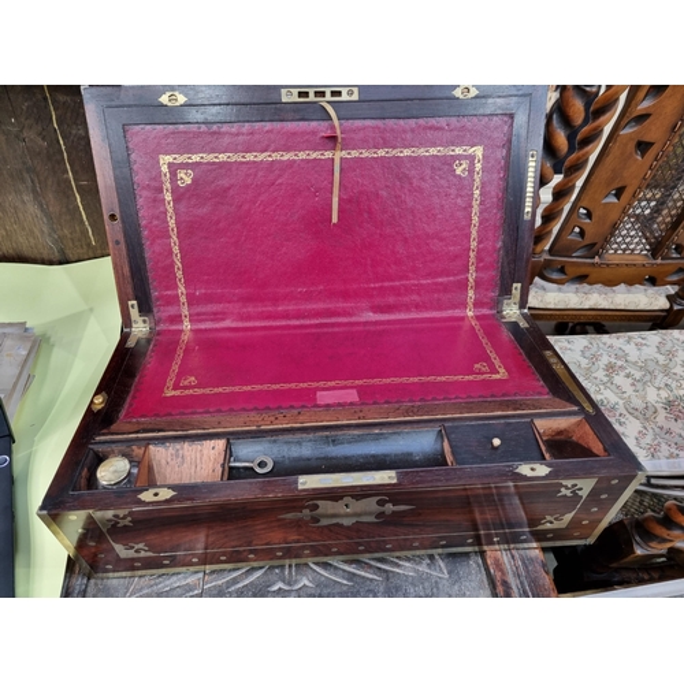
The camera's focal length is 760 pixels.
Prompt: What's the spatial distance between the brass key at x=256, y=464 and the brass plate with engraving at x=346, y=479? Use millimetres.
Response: 83

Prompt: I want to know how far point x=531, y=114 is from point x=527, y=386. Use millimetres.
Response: 250

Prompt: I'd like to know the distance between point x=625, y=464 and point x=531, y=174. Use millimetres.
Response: 284

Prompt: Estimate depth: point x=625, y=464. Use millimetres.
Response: 587

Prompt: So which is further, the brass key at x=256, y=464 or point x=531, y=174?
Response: point x=531, y=174

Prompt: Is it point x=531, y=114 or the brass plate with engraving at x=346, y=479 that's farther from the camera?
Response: point x=531, y=114

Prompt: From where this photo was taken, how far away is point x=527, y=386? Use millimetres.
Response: 677

